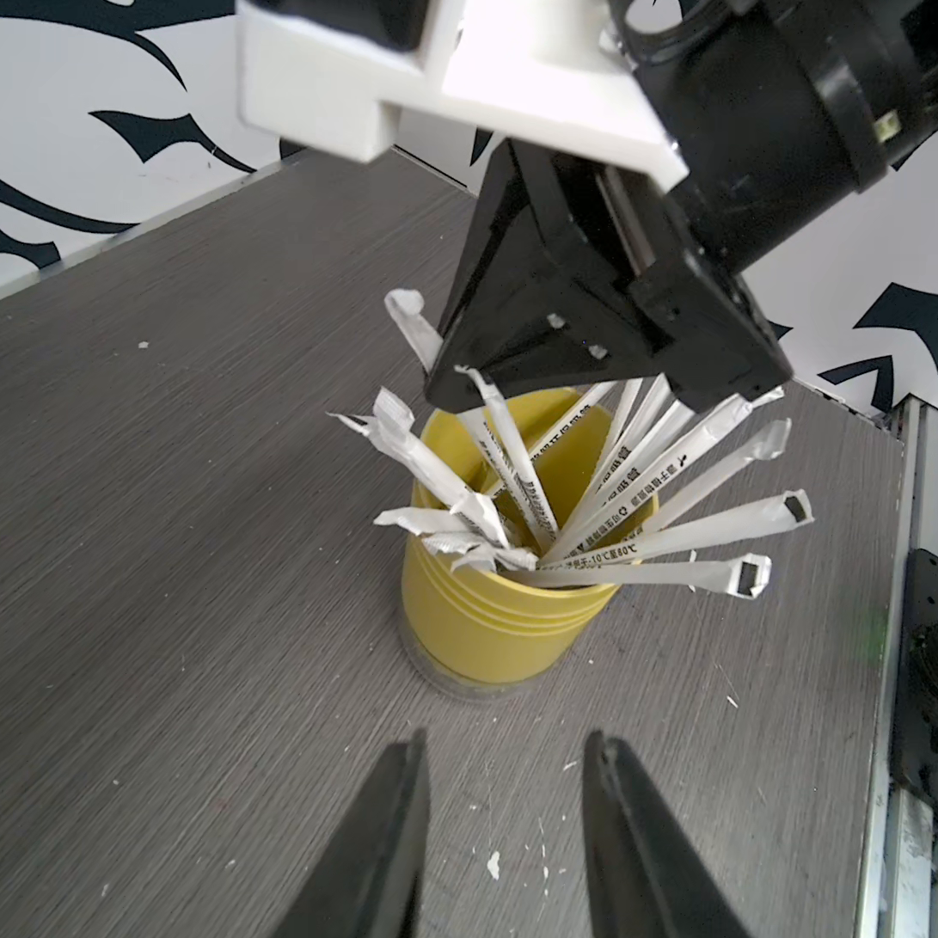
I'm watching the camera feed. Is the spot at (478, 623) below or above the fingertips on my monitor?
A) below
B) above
B) above
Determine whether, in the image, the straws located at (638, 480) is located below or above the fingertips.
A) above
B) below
A) above
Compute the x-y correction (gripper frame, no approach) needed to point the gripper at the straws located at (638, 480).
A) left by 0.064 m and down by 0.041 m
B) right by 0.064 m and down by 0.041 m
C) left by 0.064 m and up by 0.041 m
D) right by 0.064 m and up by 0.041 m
B) right by 0.064 m and down by 0.041 m
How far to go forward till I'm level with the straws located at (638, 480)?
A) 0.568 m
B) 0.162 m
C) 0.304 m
B) 0.162 m
